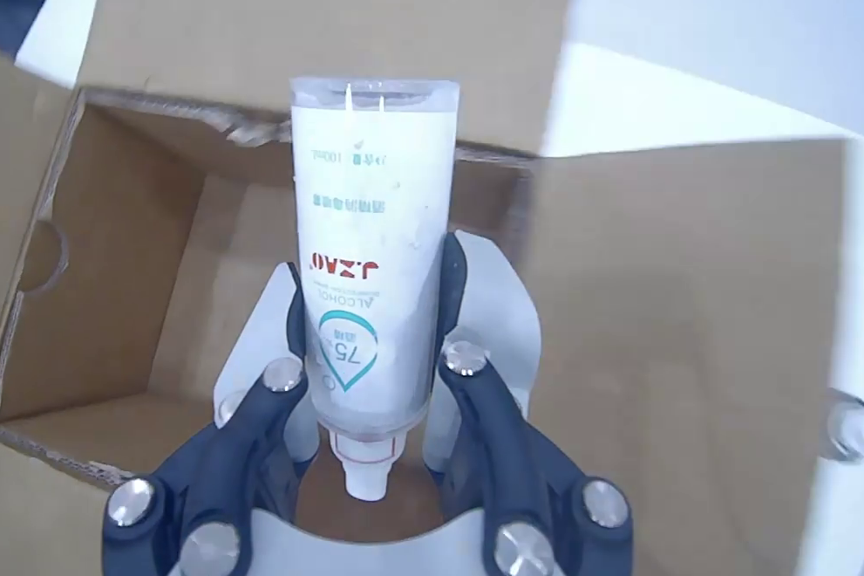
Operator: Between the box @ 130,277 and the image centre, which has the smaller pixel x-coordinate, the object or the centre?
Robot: the object
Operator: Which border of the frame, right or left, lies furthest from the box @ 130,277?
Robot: right
